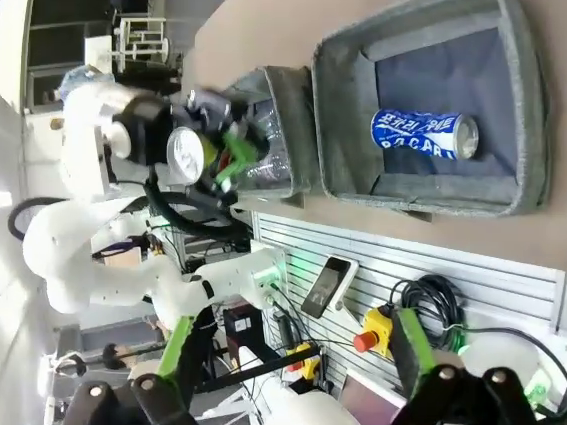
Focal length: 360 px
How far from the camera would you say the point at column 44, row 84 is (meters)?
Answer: 4.680m
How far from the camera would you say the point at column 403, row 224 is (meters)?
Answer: 0.484m
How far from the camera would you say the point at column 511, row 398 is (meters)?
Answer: 0.076m
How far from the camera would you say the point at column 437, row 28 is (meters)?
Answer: 0.359m
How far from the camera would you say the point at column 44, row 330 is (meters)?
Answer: 4.324m
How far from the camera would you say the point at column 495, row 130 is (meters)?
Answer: 0.331m
